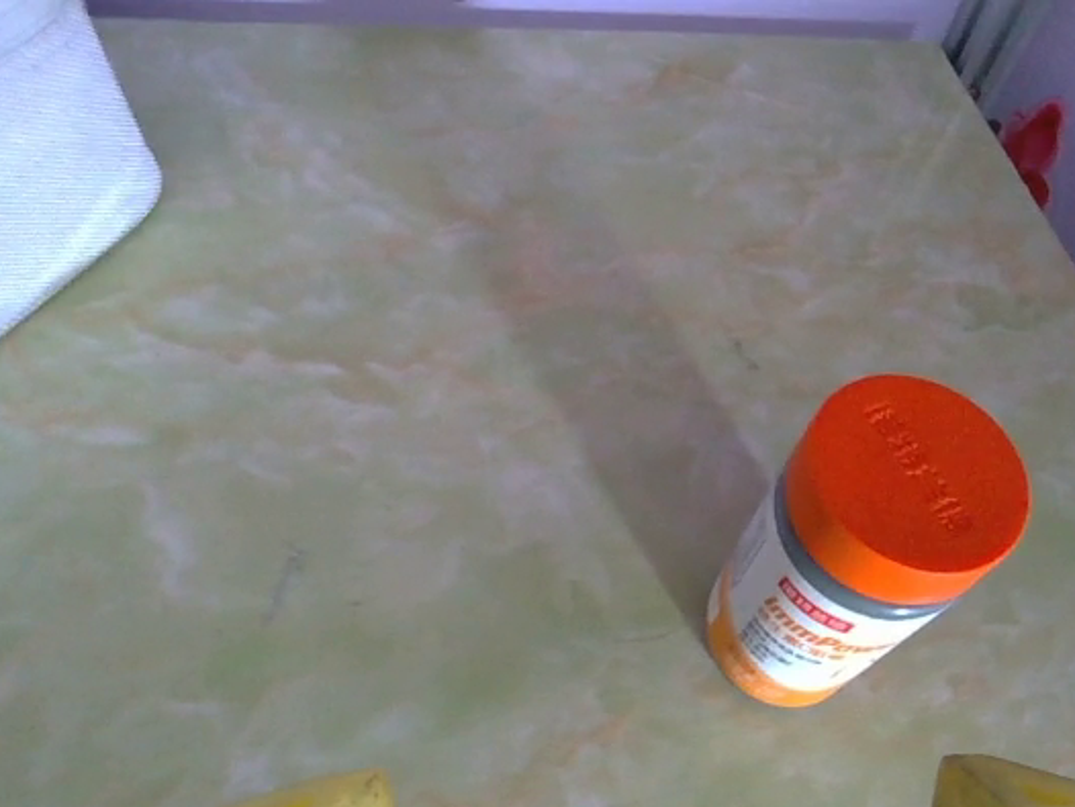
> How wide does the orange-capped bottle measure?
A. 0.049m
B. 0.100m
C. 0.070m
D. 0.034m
A
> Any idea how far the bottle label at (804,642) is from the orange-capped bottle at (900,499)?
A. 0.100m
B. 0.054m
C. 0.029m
B
